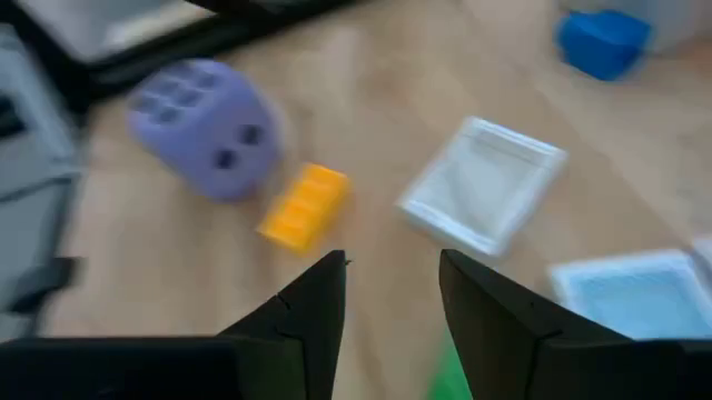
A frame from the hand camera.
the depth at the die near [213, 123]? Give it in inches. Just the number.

9.6

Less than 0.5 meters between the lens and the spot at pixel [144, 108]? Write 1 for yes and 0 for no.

1

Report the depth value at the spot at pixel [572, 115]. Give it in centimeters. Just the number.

26.7

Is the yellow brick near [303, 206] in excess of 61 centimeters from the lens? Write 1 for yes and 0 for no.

0

